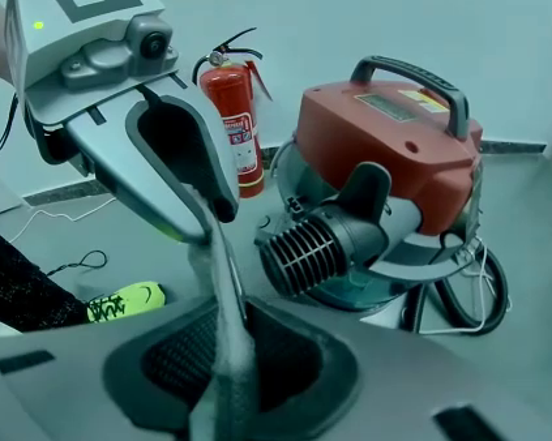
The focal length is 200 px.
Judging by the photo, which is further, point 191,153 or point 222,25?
point 222,25

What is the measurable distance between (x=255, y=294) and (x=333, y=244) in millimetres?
399

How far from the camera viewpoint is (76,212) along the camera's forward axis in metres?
0.62

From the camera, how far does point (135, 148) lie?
0.08 m

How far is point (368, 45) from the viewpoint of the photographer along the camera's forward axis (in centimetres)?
42.8

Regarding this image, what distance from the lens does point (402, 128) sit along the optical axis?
147mm

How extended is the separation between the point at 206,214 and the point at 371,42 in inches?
26.46

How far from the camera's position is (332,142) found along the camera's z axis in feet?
0.56

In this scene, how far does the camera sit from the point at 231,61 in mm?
366

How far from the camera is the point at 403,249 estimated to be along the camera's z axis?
182 mm

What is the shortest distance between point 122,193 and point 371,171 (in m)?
0.15

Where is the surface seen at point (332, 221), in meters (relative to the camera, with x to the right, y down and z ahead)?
(0.042, 0.001, 0.149)

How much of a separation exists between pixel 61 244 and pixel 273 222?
0.87 metres

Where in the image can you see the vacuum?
(392, 163)

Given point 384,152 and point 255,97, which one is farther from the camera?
point 255,97

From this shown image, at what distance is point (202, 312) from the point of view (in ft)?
0.29

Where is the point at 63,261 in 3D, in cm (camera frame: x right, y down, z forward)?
(-79.3, 18.7, 47.8)
